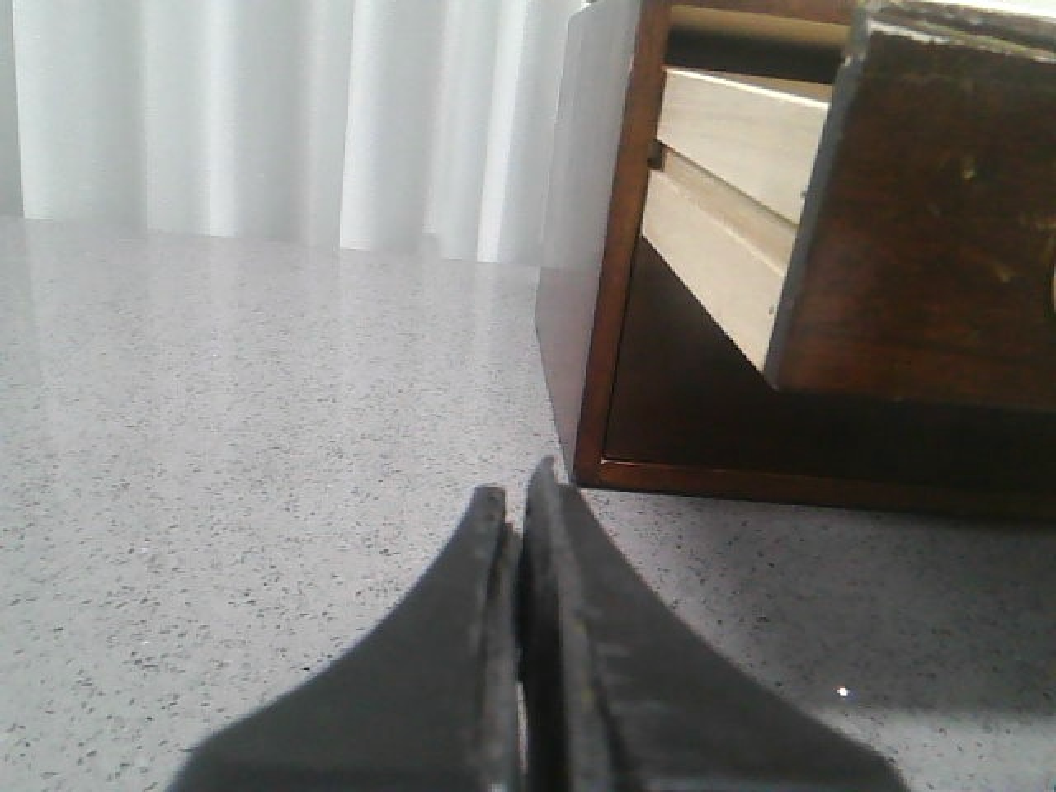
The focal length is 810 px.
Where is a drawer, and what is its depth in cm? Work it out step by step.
Pixel: (860, 226)
Edges: (848, 43), (848, 393)
Span in the image = 393 − 43 = 350 px
Real span ≈ 7.4 cm
Depth = focal length × real span / span in the image = 810 × 7.4 / 350 = 17.1 cm
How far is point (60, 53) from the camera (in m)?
0.691
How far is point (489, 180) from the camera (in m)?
0.746
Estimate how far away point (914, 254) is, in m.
0.172
